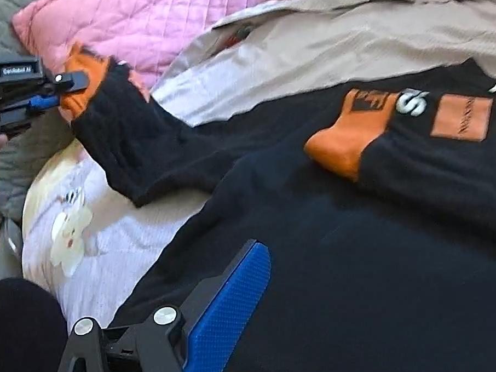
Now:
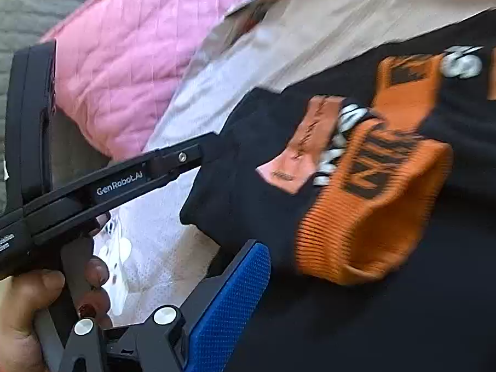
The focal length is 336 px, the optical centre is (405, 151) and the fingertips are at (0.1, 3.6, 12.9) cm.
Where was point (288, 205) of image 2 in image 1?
[255, 199]
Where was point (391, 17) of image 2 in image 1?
[360, 59]
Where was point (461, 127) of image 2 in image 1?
[404, 150]
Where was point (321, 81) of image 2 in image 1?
[293, 102]
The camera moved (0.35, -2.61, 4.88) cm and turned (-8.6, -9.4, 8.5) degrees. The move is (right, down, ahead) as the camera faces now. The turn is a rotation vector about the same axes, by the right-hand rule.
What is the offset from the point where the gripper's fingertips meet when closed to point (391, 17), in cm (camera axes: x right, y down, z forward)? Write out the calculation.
In image 1: (360, 59)
Lens distortion: small
Corrected for the turn = (360, 59) rotated by (8.6, 9.4, -8.5) degrees = (397, 8)
Parallax in y = 8 - 17 = -9 px, too small to triangulate
Estimated depth ≈ 33.0 cm
Right of the camera ≈ -1.5 cm
Down from the camera ≈ -14.0 cm
Offset = (right, down, depth) - fingertips = (-1.5, -14.0, 33.0) - (0.1, 3.6, 12.9) = (-1.6, -17.6, 20.1) cm
If I closed now, would that point be between the fingertips? no
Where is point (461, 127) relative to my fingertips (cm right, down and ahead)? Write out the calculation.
In image 1: (404, 150)
Lens distortion: small
Corrected for the turn = (404, 150) rotated by (8.6, 9.4, -8.5) degrees = (456, 95)
Parallax in y = 95 - 127 = -32 px
Pixels from centre = 95 - 151 = -56 px
Depth = (focal length · move down - pixels from centre · move ahead) / parallax = (336 · (-2.61) - (-56) · 4.88) / (-32) = (-876.96 - (-273.28)) / (-32) = -603.68 / (-32) = 18.9 cm
Right of the camera = (x - centre x) · depth / focal length = (461 - 405) · 18.9 / 336 = 3.1 cm
Down from the camera = (y - centre y) · depth / focal length = (127 - 151) · 18.9 / 336 = -1.3 cm
Offset = (right, down, depth) - fingertips = (3.1, -1.3, 18.9) - (0.1, 3.6, 12.9) = (3.0, -4.9, 6.0) cm
If I closed now, would that point be between the fingertips? no
